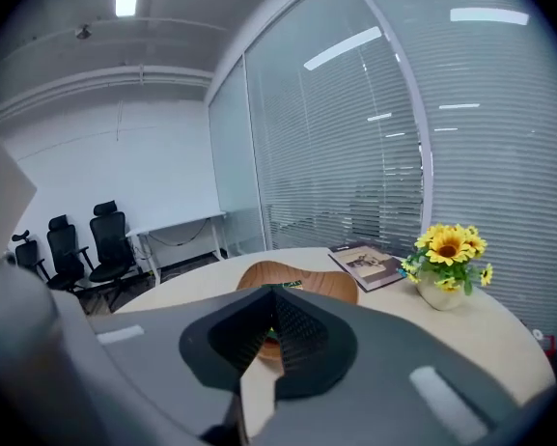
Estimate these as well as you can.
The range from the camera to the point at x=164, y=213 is 1.66 m.
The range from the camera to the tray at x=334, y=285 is 0.29 m.
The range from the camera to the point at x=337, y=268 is 0.45 m.
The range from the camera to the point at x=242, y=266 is 0.53 m.
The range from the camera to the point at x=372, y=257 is 0.42 m.
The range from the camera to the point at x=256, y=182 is 1.18 m.
